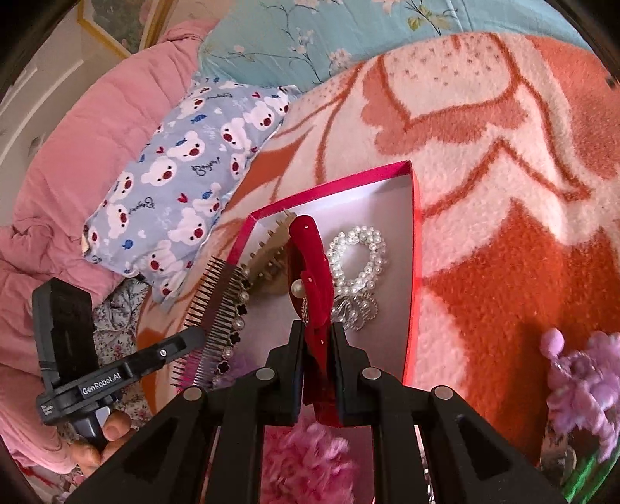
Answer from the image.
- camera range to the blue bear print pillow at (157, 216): 35.7cm.
